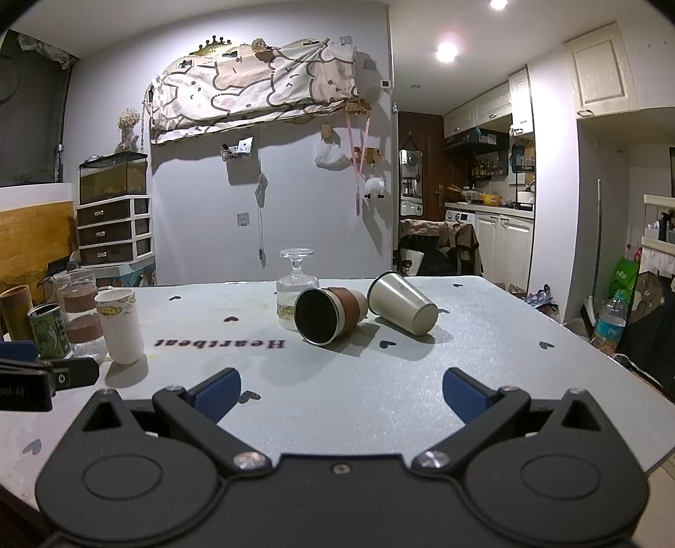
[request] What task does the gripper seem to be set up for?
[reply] It seems to be set up for picking up and arranging the drinkware.
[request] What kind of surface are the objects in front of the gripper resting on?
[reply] They are on a white tabletop decorated with small dark hearts and lettering.
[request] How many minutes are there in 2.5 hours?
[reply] There are 150 minutes in 2.5 hours.
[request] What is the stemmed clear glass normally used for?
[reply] Holding drinks
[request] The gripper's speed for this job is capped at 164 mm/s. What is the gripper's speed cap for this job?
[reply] The gripper's speed is capped at 164 mm/s.
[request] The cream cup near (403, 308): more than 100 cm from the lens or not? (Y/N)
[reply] N
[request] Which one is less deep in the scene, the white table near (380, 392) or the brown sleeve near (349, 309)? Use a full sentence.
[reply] Between the white table near (380, 392) and the brown sleeve near (349, 309), the one that comes first in depth is the white table.
